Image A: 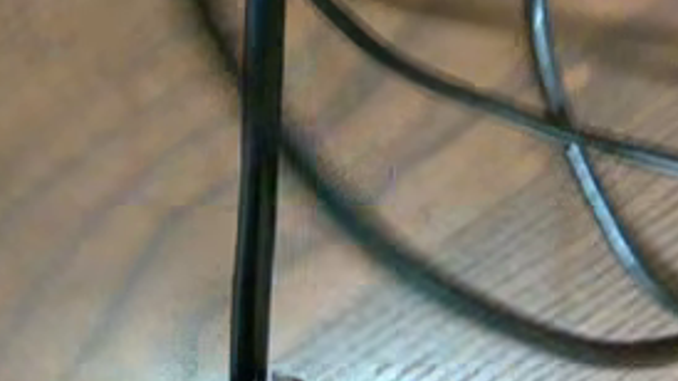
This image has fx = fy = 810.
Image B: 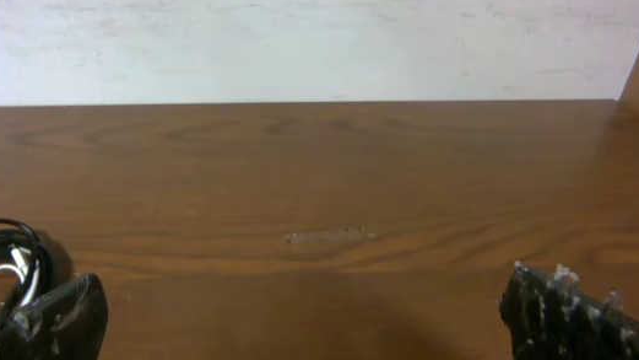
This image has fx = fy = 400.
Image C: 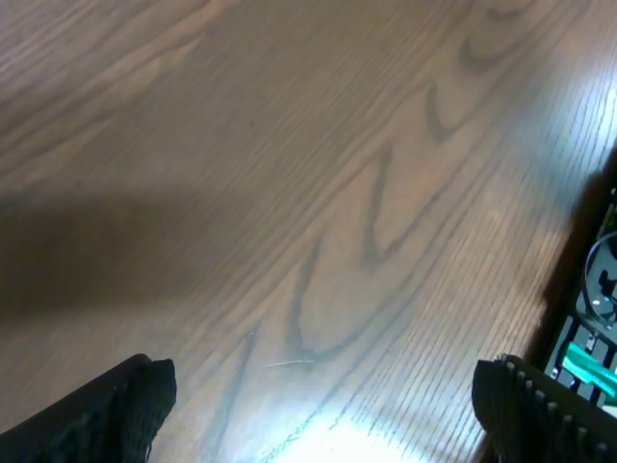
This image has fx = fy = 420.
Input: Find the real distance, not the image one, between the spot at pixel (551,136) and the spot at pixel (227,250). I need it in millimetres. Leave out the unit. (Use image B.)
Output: 457
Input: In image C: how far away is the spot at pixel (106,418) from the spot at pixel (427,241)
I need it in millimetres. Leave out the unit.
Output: 310
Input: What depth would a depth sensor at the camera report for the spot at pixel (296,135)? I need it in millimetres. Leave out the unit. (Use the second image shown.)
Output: 525
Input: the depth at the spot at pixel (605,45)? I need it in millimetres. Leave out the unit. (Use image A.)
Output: 197
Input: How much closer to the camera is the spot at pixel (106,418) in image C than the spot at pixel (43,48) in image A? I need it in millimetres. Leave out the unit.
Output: 107
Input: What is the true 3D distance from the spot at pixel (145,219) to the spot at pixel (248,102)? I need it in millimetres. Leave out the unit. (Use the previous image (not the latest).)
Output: 289
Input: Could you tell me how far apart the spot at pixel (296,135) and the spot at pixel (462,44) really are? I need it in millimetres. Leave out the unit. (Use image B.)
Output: 288
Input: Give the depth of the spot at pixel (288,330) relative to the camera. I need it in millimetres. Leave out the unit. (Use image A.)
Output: 204
